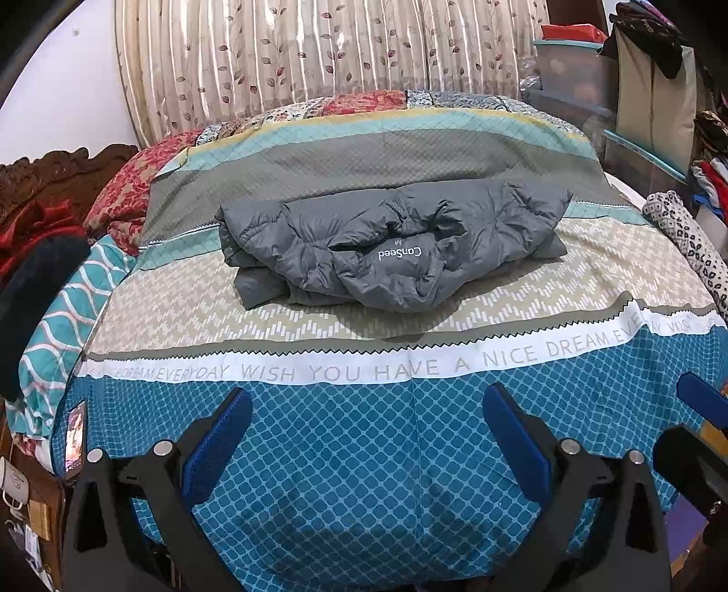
Query: Distance from camera to the spot at pixel x=454, y=101: does it exceed 1000 millimeters? Write 1 for yes and 0 for no.
Result: 0
Query: What's the 3D distance the spot at pixel x=376, y=110 to the spot at pixel x=222, y=300? I need it in mm. A rough figure will do.
Result: 684
Query: Straight-line distance, the spot at pixel x=399, y=314 to the spot at pixel x=302, y=532? I need it in mm. A rough figure will do.
Result: 259
Query: How far is the spot at pixel x=454, y=101 from the spot at pixel x=191, y=154? I need it in mm. A rough figure will do.
Result: 809
Query: Is the spot at pixel x=191, y=154 at less than 300 millimeters from the camera? Write 1 for yes and 0 for no.
Result: 0
Query: ok so the spot at pixel x=222, y=300 and the spot at pixel x=376, y=110, which one is further away from the camera in this shot
Result: spot at pixel x=376, y=110
Query: How much distance separates the camera from the spot at pixel x=399, y=314? I need it in mm. A rough figure will do.
Result: 338
Query: Please tell me the depth of the spot at pixel x=302, y=532 as seen from the camera. I need it in mm. A rough figure will do.
Result: 171
